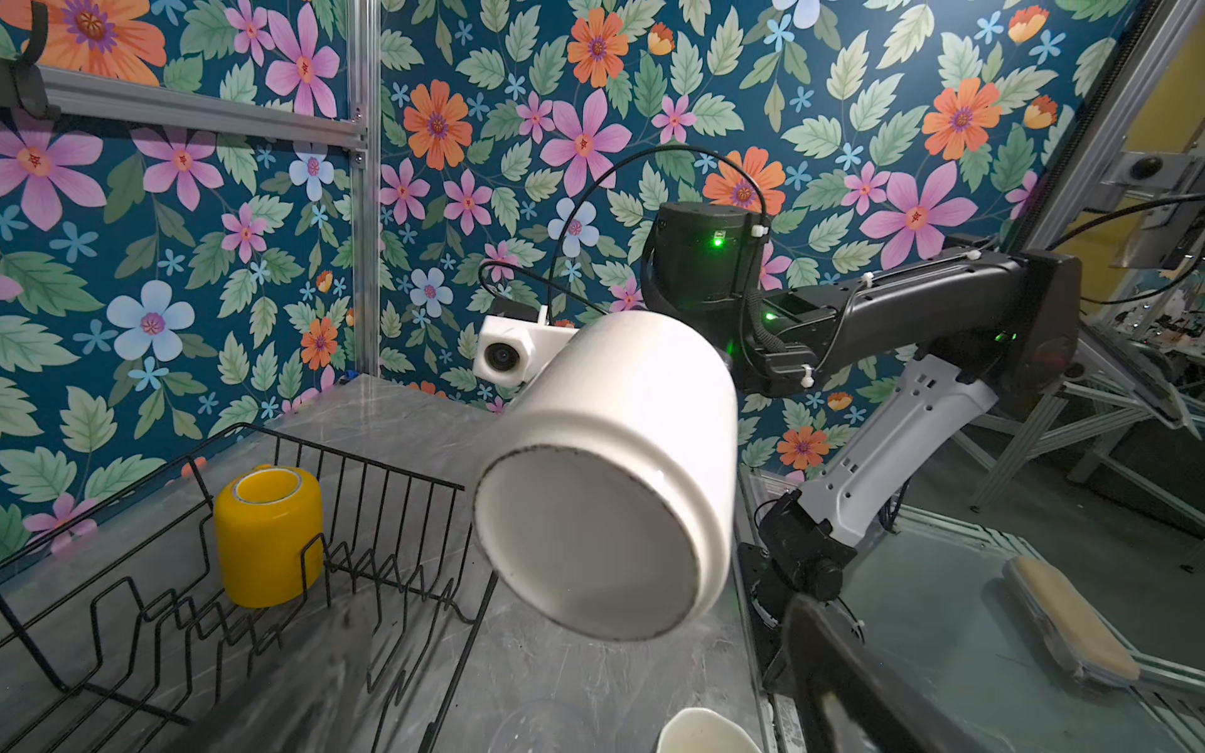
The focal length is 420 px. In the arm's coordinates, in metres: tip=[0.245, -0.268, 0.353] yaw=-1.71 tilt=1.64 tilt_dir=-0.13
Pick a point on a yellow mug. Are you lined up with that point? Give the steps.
Yellow mug: at (270, 506)
Going straight down, the gripper lands: below the image
Gap right in the image ≈ -0.237 m
Gap up in the image ≈ 0.234 m
Image right, in the arm's axes = (cos(yaw), sin(yaw)) = (cos(-1.71), sin(-1.71)) = (-0.139, -0.990)
Image up, in the arm's axes = (-sin(yaw), cos(yaw)) = (0.990, -0.139)
Move = gap right * image right + gap up * image up = -0.237 * (-0.139, -0.990) + 0.234 * (0.990, -0.139) = (0.265, 0.202) m
New position = tip + move = (0.245, -0.268) + (0.265, 0.202) = (0.510, -0.066) m
Distance to move = sqrt(0.265^2 + 0.202^2) = 0.333 m
Lined up (within 0.02 m)? 0.333 >= 0.02, so no
